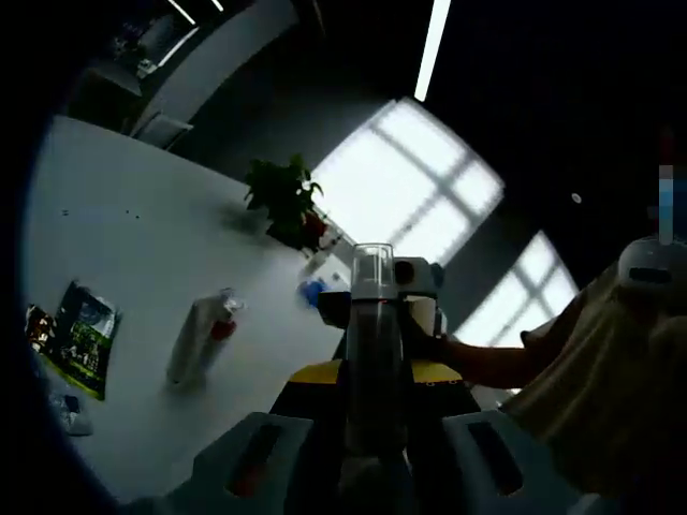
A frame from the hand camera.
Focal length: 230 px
viewer distance to the green plant at 283,199 (metres): 0.87
range to the tall dark bottle at 373,354 (metres): 0.10
the spot at pixel 498,252 observed depth (metres): 2.31
